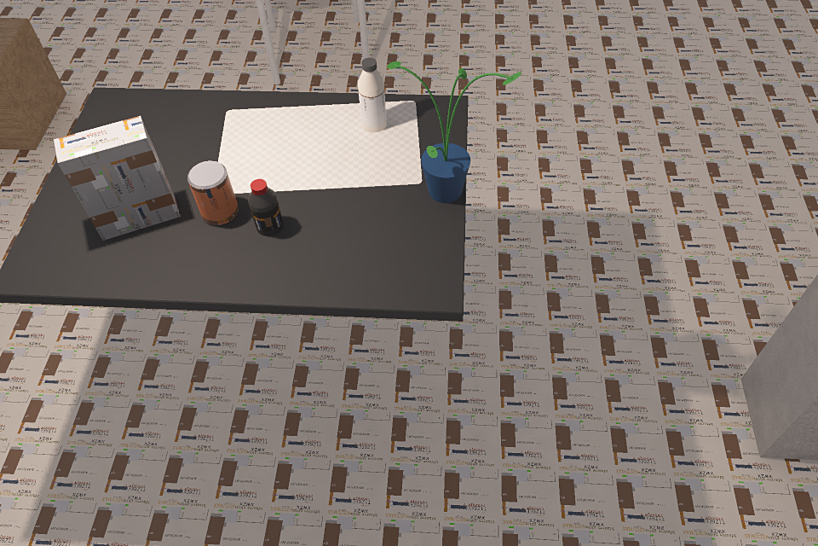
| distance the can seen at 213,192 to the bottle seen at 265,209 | 0.10 metres |
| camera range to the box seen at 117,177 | 1.28 metres |
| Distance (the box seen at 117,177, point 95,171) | 0.04 metres |
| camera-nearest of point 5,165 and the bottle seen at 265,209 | the bottle seen at 265,209 |
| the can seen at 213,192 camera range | 1.31 metres |
